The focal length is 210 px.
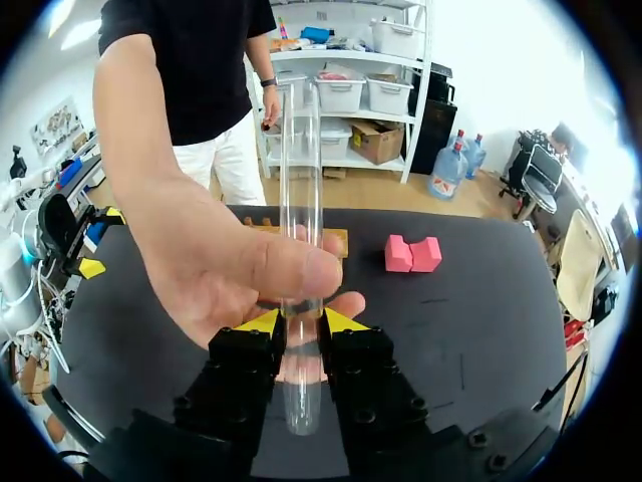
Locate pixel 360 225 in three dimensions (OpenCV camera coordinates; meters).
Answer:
(0.091, -0.015, 0.362)

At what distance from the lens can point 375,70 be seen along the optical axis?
1.281 metres

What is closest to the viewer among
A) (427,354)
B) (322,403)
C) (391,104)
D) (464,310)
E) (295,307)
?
(295,307)

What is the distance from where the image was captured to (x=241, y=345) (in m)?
0.065

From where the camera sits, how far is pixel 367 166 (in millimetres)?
1528

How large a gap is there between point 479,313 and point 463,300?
0.134 ft

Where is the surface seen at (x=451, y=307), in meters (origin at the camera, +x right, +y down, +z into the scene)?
(0.220, 0.113, 0.256)

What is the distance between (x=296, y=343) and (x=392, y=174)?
1833 millimetres

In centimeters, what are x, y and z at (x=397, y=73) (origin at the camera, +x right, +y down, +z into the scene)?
(74.2, -132.8, 126.8)

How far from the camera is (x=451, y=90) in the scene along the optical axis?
1.124m

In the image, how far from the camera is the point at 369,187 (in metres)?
1.582

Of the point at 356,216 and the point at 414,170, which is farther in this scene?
the point at 414,170

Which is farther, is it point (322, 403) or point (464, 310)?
point (464, 310)

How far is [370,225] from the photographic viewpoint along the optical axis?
361mm

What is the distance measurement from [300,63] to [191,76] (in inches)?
53.52

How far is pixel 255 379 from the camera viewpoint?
58 millimetres

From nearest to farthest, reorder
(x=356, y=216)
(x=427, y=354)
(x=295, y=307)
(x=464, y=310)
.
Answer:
(x=295, y=307)
(x=427, y=354)
(x=464, y=310)
(x=356, y=216)

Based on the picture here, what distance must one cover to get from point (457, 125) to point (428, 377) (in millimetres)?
2213

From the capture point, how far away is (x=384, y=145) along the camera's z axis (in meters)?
1.365

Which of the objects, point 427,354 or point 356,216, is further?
point 356,216

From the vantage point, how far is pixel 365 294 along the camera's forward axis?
28.4 cm

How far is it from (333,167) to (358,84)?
75.0 cm

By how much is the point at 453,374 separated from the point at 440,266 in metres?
0.178
